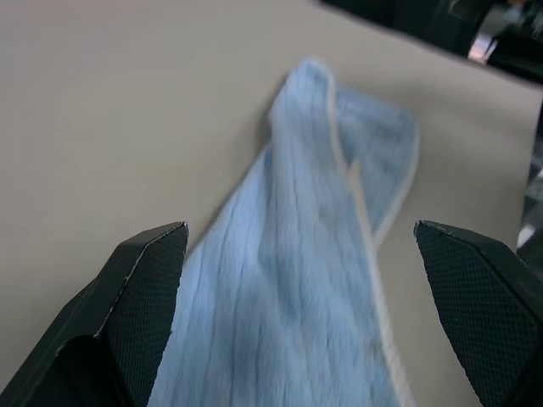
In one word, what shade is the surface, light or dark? Light
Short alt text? Blue cloth between two black gripper fingers
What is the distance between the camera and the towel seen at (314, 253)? 19.7 centimetres
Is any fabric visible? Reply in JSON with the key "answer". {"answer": "yes"}
